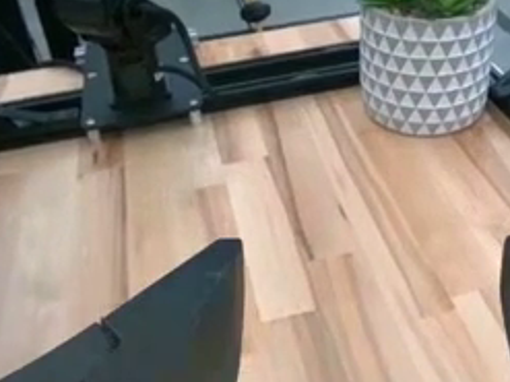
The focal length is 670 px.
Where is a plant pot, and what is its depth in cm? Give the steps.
Location: (424, 54)
Edge pixels: (362, 66), (490, 66)
Apparent size = 490 - 362 = 128 px
Physical size ≈ 12.4 cm
Distance = focal length · physical size / apparent size = 670 · 12.4 / 128 = 64.9 cm
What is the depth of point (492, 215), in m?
0.566
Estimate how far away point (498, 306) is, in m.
0.482
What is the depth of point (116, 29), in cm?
64.0
